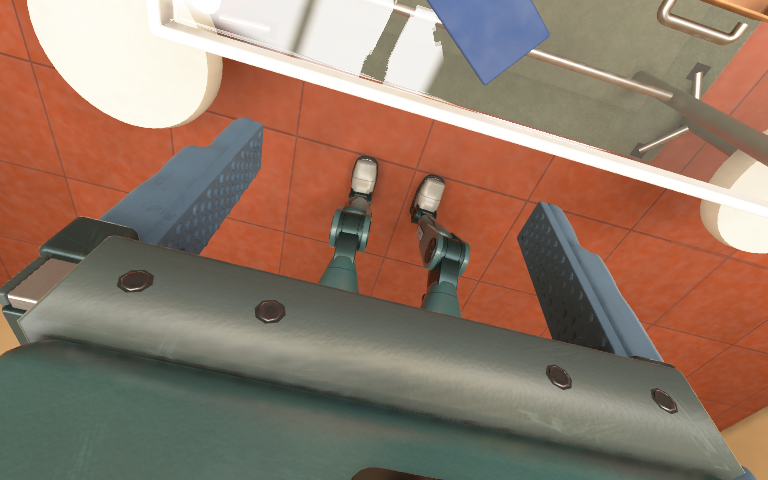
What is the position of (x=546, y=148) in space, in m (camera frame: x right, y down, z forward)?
(0.237, -0.134, 0.545)

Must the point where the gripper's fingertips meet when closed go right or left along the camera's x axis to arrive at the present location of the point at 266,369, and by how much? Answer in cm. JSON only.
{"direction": "left", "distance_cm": 2.3}

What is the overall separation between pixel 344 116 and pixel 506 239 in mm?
821

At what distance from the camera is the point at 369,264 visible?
1698mm

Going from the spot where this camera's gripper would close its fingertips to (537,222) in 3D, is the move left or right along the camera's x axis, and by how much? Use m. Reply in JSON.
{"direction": "right", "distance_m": 0.054}

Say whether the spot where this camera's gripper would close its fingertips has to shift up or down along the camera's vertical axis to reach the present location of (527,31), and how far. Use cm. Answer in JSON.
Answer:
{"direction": "up", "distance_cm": 22.1}

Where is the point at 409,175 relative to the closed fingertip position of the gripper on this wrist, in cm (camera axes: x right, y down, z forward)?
(9.0, -22.1, 125.9)

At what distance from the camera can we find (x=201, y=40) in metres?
0.490

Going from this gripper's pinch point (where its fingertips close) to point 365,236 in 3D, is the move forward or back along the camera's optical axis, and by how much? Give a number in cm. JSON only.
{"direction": "forward", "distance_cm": 79.5}

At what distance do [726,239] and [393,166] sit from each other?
976 mm

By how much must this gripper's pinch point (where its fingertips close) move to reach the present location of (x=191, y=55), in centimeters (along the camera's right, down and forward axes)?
(-39.2, -34.7, 59.6)

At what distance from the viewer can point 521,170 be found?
1.366m

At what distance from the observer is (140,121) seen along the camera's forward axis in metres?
0.840

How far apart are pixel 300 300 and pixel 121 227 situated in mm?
44

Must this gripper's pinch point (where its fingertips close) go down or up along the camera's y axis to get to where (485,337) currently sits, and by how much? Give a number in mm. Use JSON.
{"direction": "down", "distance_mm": 40}

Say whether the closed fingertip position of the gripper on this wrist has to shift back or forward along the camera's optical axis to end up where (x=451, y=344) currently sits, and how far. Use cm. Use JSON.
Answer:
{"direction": "back", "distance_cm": 8.7}

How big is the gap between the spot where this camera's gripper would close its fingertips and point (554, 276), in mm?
67

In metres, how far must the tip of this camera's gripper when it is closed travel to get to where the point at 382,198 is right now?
1.336

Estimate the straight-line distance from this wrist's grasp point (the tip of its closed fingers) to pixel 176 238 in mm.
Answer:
86

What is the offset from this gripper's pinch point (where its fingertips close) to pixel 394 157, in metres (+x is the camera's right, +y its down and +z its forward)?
(0.032, -0.280, 1.218)
